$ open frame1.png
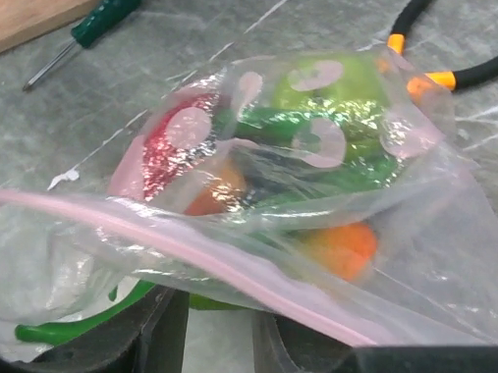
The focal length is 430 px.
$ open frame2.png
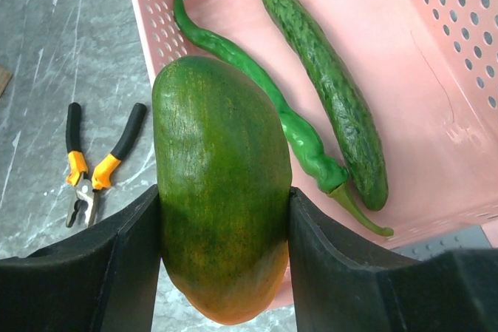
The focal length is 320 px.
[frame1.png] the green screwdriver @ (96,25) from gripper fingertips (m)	0.365
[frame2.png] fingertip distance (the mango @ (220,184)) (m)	0.036
